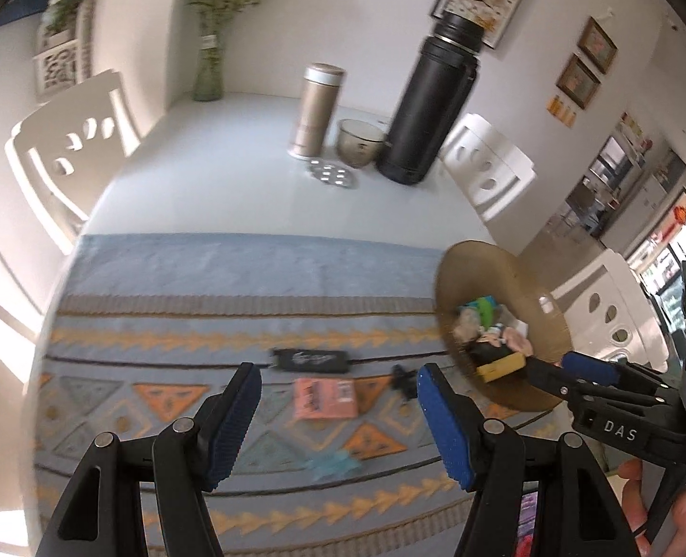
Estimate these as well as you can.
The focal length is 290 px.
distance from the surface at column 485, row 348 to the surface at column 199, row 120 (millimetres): 759
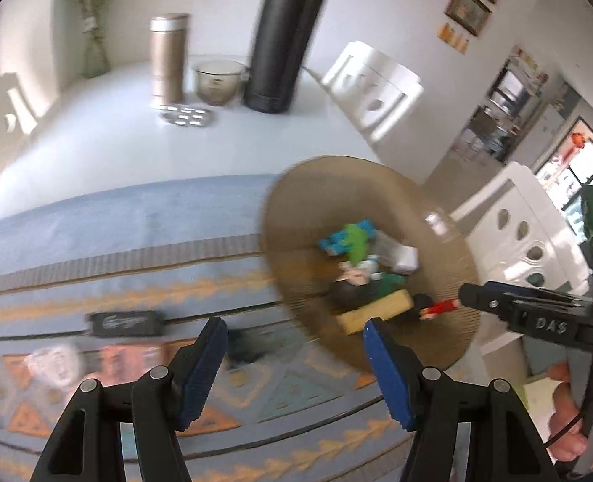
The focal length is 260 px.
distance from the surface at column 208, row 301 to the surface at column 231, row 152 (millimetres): 242
